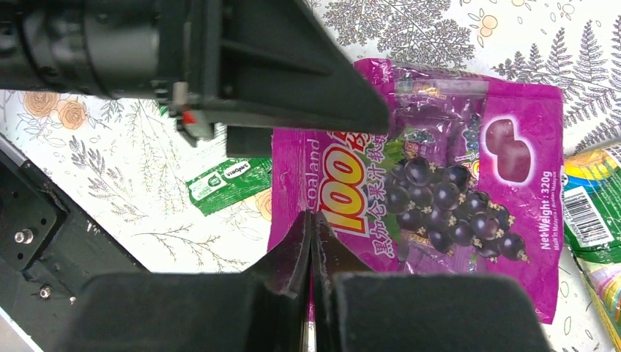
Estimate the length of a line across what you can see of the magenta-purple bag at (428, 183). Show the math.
Real size ≈ 15.1 cm
Edges: (273, 158), (561, 206)
Size in the image = √((561 − 273)² + (206 − 158)²) = 292 px
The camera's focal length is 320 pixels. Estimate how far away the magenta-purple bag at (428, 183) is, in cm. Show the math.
Depth = focal length × real size ÷ size in the image = 320 × 15.1 ÷ 292 = 16.5 cm
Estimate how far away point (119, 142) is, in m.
0.283
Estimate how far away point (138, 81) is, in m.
0.145
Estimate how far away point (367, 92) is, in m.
0.136
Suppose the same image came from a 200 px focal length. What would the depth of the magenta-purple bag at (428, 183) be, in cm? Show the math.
Depth = focal length × real size ÷ size in the image = 200 × 15.1 ÷ 292 = 10.3 cm
